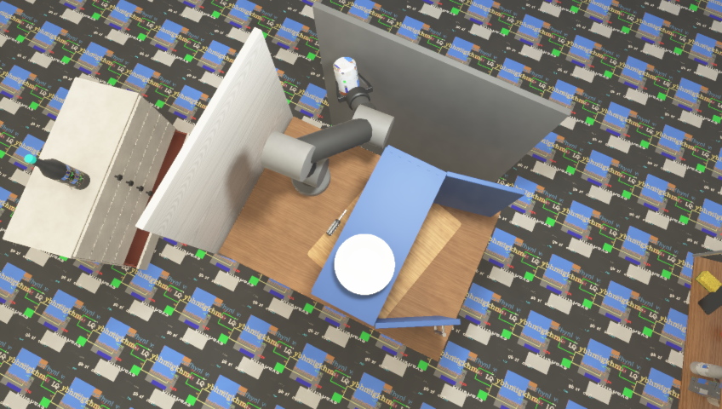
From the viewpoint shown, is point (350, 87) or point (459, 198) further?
point (350, 87)

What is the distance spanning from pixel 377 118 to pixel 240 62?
43.1 cm

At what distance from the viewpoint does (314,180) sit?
4.593 ft

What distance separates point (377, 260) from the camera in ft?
3.85

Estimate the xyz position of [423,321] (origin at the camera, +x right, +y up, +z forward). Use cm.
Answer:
(16.3, -30.6, 114.2)

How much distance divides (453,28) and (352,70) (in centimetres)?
135.6

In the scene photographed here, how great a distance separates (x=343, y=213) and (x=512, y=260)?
1.15 metres

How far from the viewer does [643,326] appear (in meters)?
2.19

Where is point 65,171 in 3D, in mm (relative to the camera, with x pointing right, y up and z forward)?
(-1150, 128, 1704)

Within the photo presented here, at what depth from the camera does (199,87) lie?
247.6 centimetres

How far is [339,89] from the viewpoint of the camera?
4.917 ft

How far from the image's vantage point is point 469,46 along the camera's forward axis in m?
2.53

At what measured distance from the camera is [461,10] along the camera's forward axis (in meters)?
2.58

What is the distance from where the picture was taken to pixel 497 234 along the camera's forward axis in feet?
7.51

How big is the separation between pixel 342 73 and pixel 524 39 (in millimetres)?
1562

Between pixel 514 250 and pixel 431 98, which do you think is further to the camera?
pixel 514 250

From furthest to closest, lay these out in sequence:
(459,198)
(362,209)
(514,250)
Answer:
1. (514,250)
2. (459,198)
3. (362,209)

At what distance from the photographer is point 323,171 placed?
4.694ft

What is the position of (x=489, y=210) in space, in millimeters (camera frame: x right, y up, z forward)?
(427, -18, 1448)

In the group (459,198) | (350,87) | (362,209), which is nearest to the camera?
(362,209)

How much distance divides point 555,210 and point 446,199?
3.724ft

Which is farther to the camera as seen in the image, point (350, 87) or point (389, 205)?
point (350, 87)

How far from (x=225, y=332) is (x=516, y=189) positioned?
162.2 cm
